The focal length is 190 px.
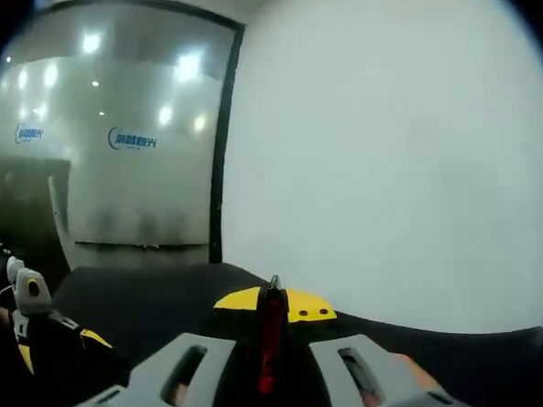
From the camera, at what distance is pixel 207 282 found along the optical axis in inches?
22.45

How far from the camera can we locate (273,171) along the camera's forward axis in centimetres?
62.1

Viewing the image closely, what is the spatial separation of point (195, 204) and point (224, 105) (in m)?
0.546

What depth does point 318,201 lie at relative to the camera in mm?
480

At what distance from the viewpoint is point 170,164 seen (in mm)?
779

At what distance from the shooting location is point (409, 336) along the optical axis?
9.06 inches

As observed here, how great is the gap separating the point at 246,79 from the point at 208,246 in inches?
33.69

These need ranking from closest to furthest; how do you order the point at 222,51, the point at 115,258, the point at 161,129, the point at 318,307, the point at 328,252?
the point at 318,307, the point at 328,252, the point at 115,258, the point at 161,129, the point at 222,51

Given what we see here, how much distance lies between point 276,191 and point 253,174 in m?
0.148

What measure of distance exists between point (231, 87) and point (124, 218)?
0.868 metres

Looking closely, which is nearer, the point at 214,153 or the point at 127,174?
the point at 127,174

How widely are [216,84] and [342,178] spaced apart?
0.910m

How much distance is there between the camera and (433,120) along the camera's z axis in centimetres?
25.2

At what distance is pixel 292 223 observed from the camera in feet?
1.792

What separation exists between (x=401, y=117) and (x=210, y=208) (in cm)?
84.5

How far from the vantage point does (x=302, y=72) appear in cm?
53.6

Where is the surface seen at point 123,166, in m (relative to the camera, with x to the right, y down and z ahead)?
(-0.637, -0.154, 0.640)

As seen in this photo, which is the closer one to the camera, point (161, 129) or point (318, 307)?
point (318, 307)

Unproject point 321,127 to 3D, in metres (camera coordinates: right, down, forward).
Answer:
(0.134, -0.204, 0.477)

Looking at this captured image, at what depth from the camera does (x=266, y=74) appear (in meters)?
0.694

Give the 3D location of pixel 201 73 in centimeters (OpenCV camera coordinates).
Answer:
(-39.5, -71.6, 83.9)

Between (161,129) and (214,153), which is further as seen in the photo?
(214,153)

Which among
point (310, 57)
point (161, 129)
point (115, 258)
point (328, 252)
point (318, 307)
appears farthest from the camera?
point (161, 129)
